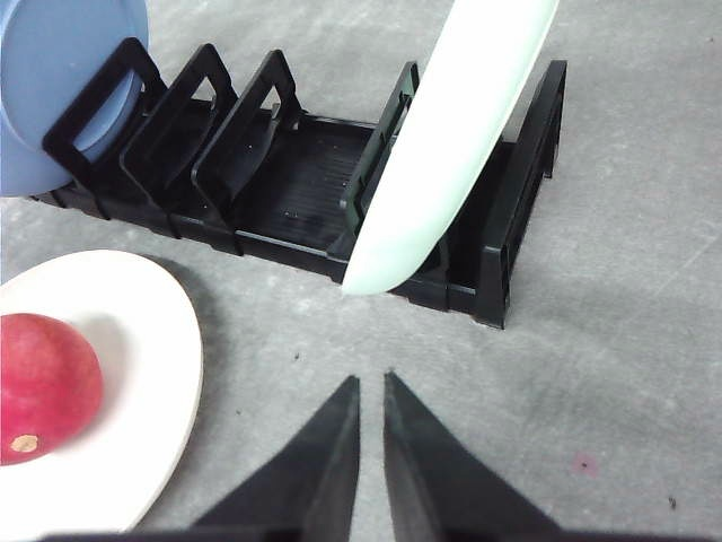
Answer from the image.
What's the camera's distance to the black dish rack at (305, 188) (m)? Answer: Depth: 0.354 m.
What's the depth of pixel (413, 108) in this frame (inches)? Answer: Pixel (413, 108) sits about 5.7 in away.
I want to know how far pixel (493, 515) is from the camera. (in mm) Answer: Around 70 mm.
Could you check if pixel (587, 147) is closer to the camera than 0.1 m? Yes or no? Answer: no
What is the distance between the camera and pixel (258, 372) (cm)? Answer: 30.0 cm.
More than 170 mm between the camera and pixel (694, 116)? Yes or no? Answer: yes
